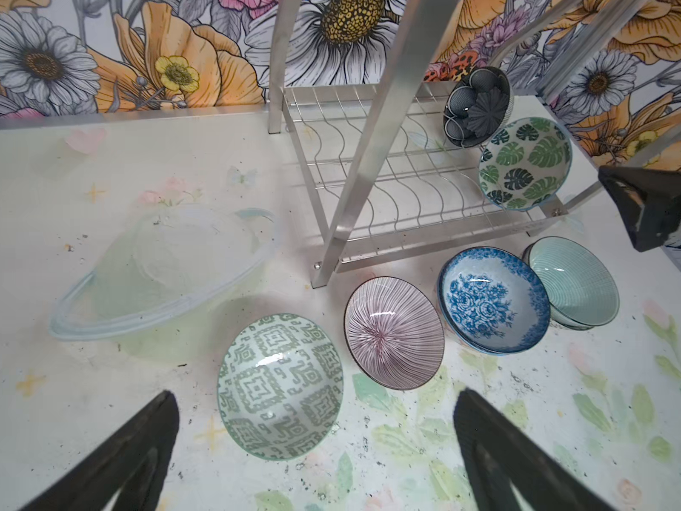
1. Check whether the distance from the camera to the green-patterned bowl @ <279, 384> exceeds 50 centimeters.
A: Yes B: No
B
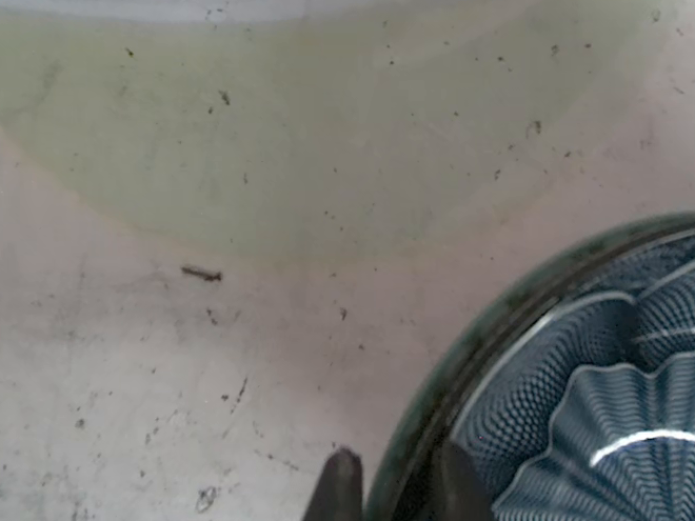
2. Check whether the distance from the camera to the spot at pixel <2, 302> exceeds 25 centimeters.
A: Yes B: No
B
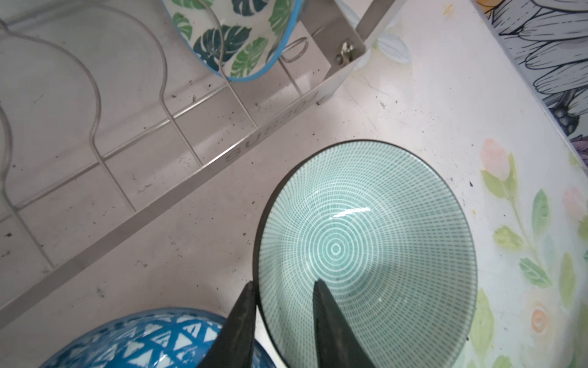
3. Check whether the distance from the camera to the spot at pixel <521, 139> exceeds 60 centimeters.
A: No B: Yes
A
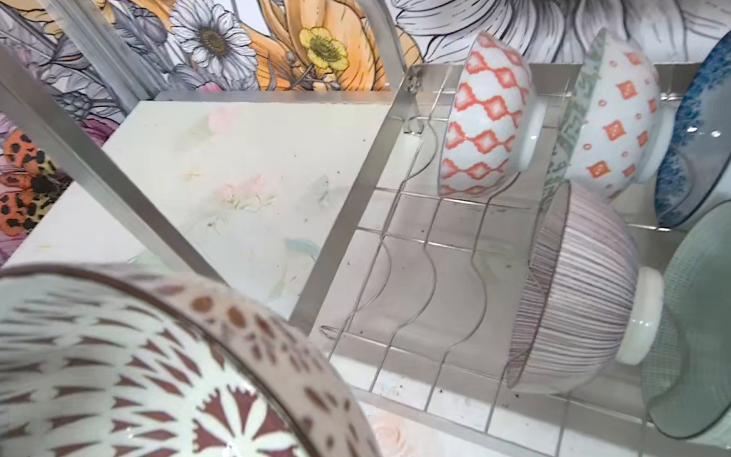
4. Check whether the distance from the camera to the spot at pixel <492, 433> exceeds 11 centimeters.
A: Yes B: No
A
